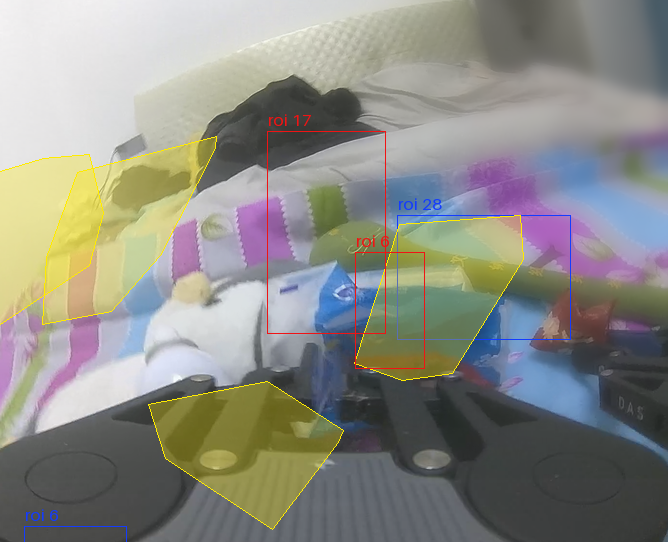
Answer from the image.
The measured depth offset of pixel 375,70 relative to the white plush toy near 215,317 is 1.35 m.
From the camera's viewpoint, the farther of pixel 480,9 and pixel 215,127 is pixel 480,9.
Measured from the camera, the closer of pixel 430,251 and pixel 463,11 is pixel 430,251.
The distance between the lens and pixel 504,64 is 1.65 m.
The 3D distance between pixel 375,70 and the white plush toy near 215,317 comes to 1.70 m.
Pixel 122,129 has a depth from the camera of 1.57 m.
